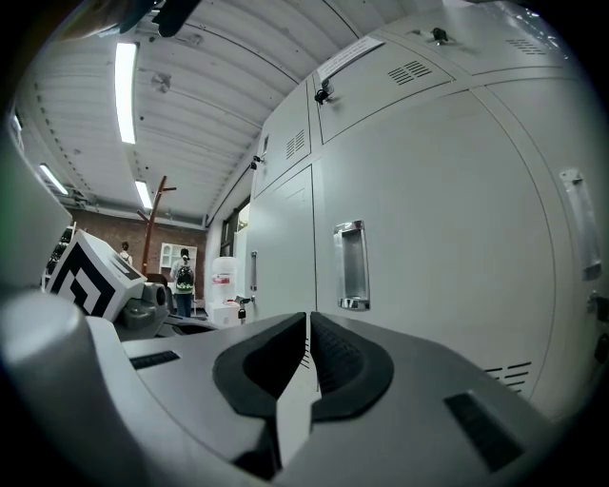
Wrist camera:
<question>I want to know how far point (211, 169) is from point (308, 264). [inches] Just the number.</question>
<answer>111.8</answer>
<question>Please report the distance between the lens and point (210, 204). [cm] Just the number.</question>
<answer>325.9</answer>
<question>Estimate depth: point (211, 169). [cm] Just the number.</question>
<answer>211.5</answer>
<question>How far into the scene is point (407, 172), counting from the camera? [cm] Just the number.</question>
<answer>13.8</answer>
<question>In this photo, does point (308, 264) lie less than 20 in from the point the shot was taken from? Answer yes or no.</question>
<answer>Yes</answer>
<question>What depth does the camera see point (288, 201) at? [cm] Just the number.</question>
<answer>30.1</answer>
